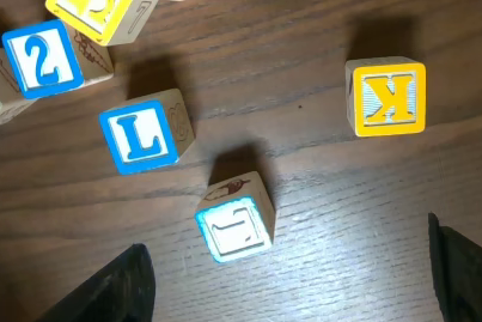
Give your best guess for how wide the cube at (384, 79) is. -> It's about 3 cm across.
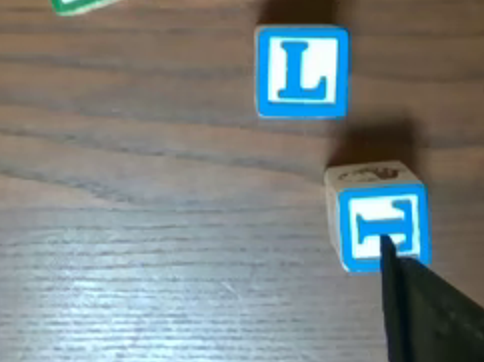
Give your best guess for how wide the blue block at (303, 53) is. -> It's about 3 cm across.
